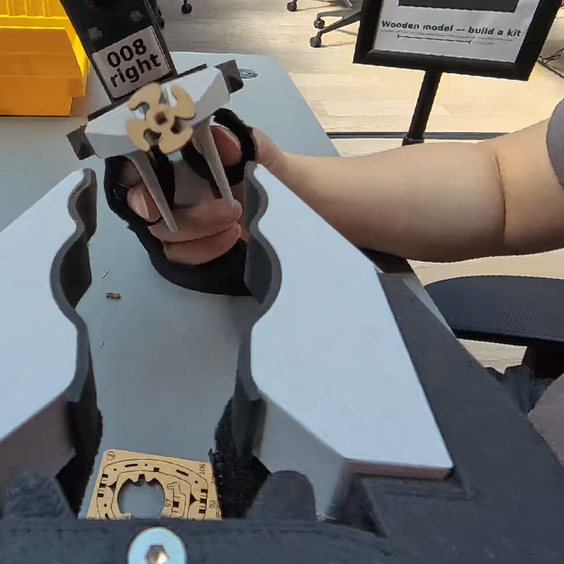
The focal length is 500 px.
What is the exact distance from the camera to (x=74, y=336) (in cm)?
7.7

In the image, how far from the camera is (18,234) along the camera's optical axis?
94mm

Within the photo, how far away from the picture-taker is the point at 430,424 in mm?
76

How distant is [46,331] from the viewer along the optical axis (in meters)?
0.076

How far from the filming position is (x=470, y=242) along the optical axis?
426 millimetres

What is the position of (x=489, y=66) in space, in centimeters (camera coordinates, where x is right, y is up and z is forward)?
(29.5, 32.9, 78.5)

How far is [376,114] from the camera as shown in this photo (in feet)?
7.872

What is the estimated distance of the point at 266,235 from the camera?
0.342 feet

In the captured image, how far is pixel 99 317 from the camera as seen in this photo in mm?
321

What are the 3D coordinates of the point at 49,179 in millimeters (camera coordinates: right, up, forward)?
(-215, 95, 411)

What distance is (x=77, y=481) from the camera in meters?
0.244

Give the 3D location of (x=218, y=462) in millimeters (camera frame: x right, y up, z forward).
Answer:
(-37, -89, 268)
